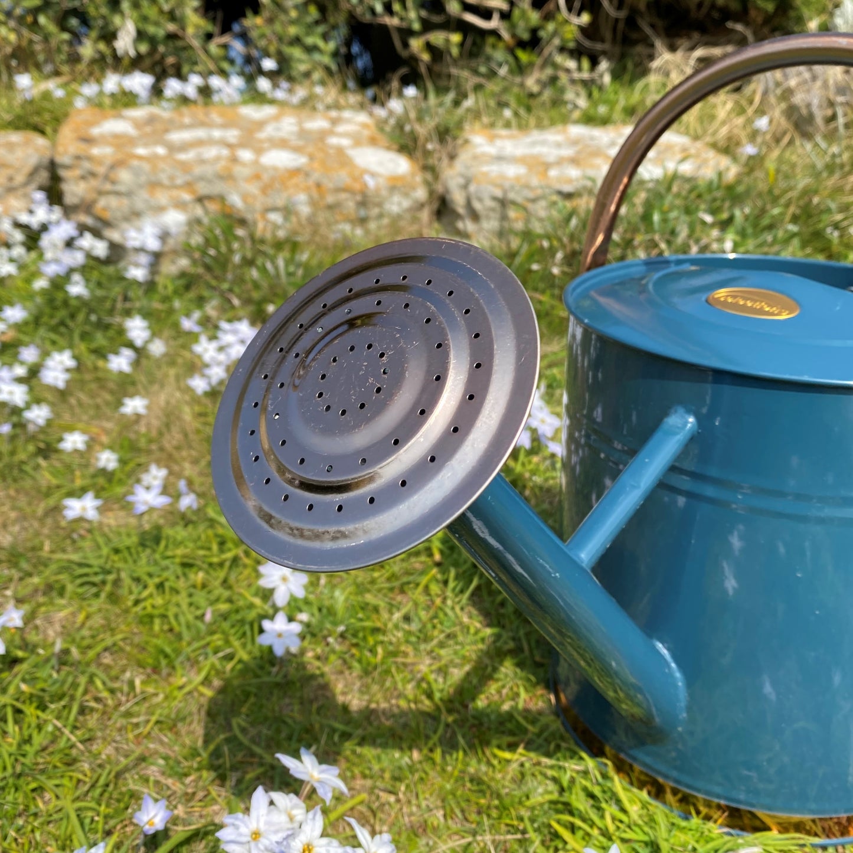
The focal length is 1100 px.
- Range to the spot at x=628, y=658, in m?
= 0.508
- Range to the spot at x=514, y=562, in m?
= 0.463
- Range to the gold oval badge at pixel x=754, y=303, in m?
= 0.523
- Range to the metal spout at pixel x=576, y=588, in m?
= 0.478
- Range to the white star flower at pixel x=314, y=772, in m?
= 0.513
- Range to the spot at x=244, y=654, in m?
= 0.667
